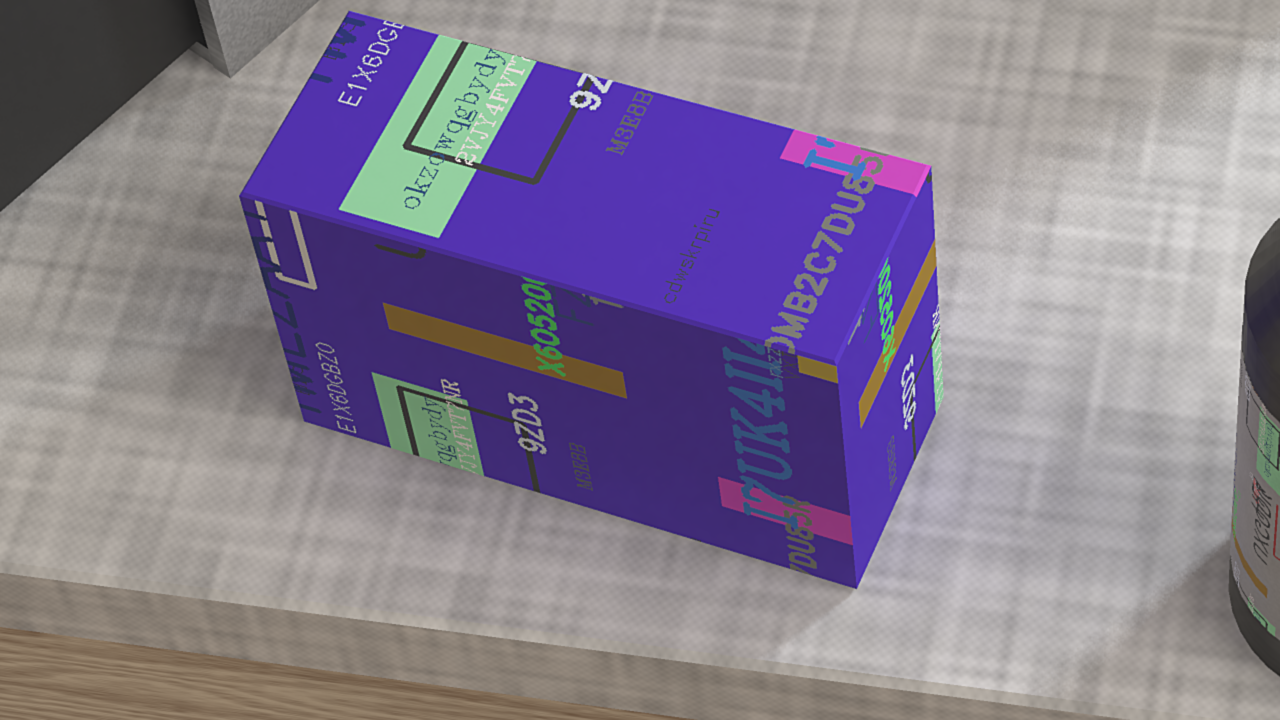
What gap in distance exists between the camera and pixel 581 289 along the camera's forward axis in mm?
833

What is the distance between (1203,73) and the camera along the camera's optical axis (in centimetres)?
96.8

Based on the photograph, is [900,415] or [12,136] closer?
[900,415]

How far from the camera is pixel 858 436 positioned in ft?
2.788

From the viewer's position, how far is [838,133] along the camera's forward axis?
3.176ft

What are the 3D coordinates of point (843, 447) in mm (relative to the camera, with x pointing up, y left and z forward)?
(-19, -45, 840)

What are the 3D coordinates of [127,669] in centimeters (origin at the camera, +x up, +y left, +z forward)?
(-16.3, 26.9, 201.6)

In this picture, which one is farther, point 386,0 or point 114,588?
point 386,0

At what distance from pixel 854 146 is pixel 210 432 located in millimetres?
185

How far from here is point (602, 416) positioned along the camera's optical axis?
2.859ft

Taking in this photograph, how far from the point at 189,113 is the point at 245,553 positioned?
13.9 centimetres

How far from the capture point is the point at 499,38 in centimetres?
99.7

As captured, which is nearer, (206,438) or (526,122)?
(526,122)

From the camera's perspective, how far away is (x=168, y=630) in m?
0.922

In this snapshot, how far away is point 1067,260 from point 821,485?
116mm

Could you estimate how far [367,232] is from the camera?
84.9 cm

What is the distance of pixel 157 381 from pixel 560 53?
0.139 meters
